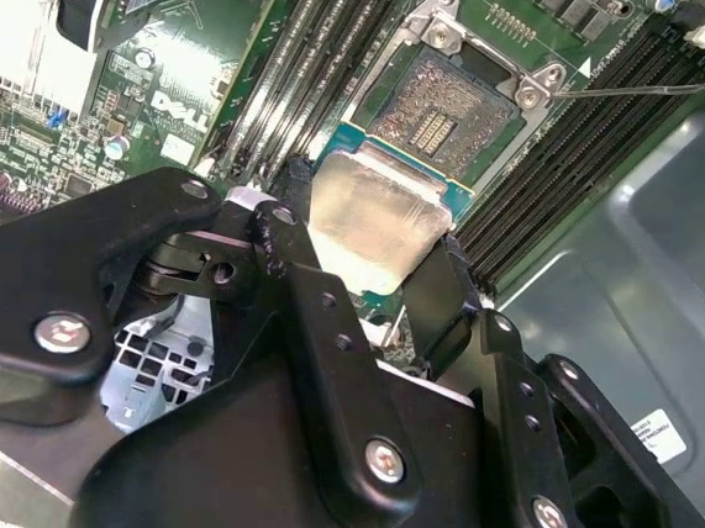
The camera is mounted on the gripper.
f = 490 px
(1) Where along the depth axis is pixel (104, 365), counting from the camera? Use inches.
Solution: 2.4 in
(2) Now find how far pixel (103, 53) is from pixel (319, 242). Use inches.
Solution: 5.0 in
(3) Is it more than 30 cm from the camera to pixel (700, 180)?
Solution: nope
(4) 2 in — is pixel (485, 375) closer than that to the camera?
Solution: nope
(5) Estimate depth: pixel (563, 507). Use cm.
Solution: 7.2 cm
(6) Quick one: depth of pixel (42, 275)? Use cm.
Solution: 6.5 cm
